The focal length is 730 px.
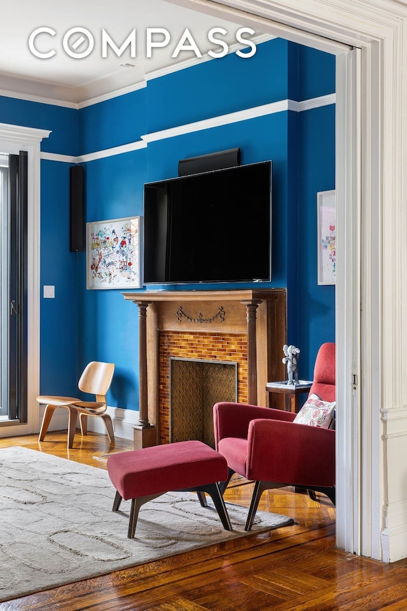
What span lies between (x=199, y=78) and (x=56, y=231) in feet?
7.07

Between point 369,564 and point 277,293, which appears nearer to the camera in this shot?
point 369,564

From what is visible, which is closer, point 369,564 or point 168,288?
point 369,564

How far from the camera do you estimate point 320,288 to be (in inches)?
193

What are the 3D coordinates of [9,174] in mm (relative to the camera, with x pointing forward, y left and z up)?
(6652, 1776, 1194)

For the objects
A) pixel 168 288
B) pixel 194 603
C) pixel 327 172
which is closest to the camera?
pixel 194 603

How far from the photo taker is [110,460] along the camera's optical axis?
3818 millimetres

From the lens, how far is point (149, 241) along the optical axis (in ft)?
19.5

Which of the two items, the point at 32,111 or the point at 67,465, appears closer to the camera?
the point at 67,465

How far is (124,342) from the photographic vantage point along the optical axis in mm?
6566

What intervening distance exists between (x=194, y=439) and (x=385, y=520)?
2.81 meters

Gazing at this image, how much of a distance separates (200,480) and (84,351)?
358 centimetres

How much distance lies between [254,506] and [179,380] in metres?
2.22

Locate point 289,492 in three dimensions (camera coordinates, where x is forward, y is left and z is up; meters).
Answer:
(4.58, -0.54, -1.18)

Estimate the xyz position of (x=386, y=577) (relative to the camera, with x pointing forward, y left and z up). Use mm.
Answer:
(3045, -765, -1137)

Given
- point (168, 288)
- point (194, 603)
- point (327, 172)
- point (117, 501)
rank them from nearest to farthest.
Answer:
point (194, 603), point (117, 501), point (327, 172), point (168, 288)

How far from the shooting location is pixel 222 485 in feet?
13.6

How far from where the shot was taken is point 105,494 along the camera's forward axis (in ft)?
14.5

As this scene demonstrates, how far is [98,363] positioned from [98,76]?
2.57 m

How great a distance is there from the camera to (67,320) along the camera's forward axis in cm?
704

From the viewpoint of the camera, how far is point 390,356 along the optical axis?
3.28m

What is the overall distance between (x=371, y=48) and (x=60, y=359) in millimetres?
4570

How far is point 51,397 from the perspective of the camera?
20.9 feet
